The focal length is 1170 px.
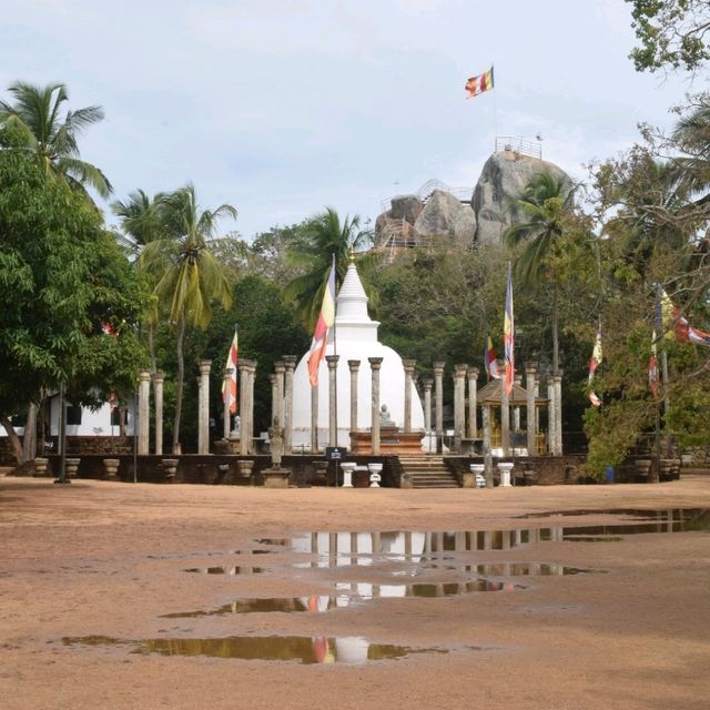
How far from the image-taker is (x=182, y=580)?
1259cm

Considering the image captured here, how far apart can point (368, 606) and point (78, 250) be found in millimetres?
14274

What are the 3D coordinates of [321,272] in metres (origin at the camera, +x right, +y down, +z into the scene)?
(-1.47, -3.58, 50.62)

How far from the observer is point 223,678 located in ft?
25.4

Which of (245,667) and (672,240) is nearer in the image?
(245,667)

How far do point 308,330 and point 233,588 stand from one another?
41.5 meters

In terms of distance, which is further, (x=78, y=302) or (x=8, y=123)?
(x=8, y=123)

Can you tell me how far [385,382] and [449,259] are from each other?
62.1 ft

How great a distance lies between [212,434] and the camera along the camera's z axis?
2350 inches

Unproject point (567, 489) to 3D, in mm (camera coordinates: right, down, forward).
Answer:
(6025, 3823, 33156)

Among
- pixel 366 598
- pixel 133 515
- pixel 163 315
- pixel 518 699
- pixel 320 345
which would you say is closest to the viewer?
pixel 518 699

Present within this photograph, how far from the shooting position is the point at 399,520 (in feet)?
70.1

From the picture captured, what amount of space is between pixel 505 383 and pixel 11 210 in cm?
1797

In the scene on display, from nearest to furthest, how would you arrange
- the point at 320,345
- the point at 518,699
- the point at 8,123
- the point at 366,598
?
the point at 518,699
the point at 366,598
the point at 8,123
the point at 320,345

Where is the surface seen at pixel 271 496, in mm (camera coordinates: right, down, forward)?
(-2025, 3420, 28266)

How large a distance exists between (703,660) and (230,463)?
2817cm

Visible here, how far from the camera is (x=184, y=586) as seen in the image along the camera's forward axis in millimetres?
12141

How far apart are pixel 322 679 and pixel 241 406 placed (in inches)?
1224

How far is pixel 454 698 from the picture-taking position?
7230 mm

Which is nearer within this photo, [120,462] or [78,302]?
[78,302]

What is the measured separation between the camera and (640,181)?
16.8 meters

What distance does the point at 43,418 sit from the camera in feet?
163

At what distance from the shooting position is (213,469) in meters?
36.2
